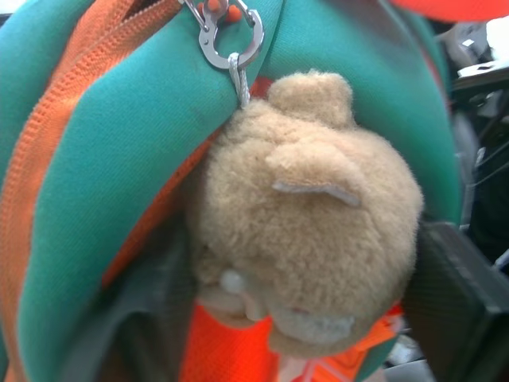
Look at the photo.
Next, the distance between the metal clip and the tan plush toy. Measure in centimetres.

4.8 cm

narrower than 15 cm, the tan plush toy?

yes

